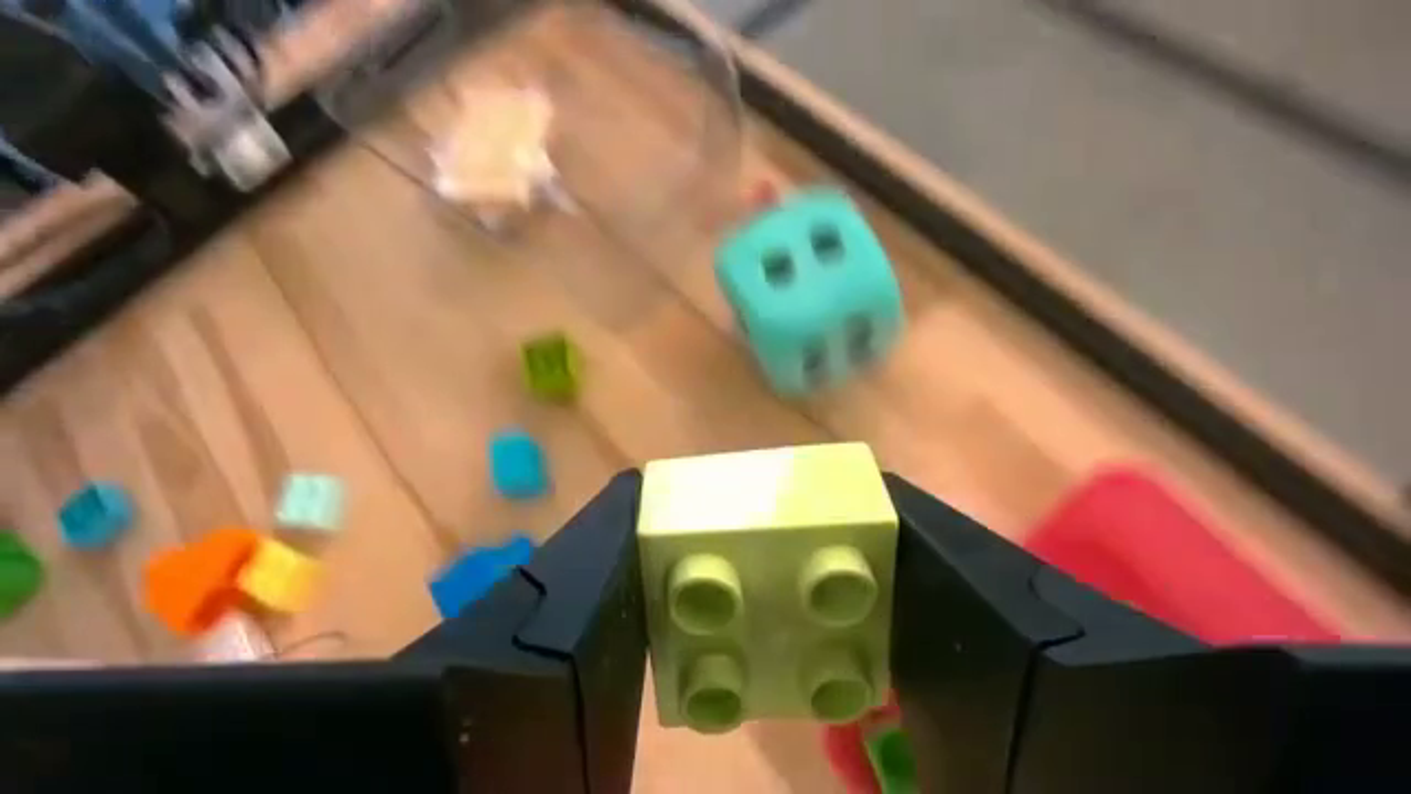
Which direction, right or left, must x grow across the image so that the green block at 552,353 gets a larger x than the orange curved block at 192,572?
Options: right | left
right
Which direction, left or right, in the image should the orange curved block at 192,572 be carried to place it onto the green block at 552,353?
Options: right | left
right
Would a line sliding down from the top of the photo reach the green block at 552,353 before the orange curved block at 192,572?
Options: no | yes
yes
